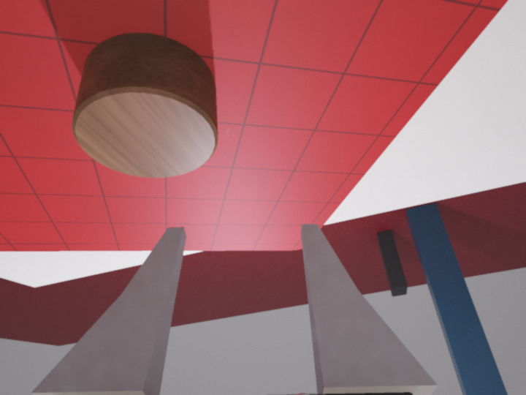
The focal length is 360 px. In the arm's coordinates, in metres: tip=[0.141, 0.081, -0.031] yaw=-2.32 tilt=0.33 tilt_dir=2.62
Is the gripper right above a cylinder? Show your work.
Cylinder: pixel (146, 107)
Spot straight below the gripper: (234, 115)
Offset right in the picture ≈ -0.028 m
Offset up in the picture ≈ 0.041 m
Picture right, in the arm's axes = (cos(yaw), sin(yaw)) = (cos(-2.32), sin(-2.32)) = (-0.681, -0.732)
Picture up, in the arm's axes = (-sin(yaw), cos(yaw)) = (0.732, -0.681)
Move = offset right × picture right + offset up × picture up = -0.028 × (-0.681, -0.732) + 0.041 × (0.732, -0.681) = (0.049, -0.007) m
Goal = tip + move = (0.141, 0.081) + (0.049, -0.007) = (0.190, 0.074) m
Length of the move = √(0.049² + (-0.007)²) = 0.049 m
Lined up (within 0.02 m)? 0.049 ≥ 0.02, so no
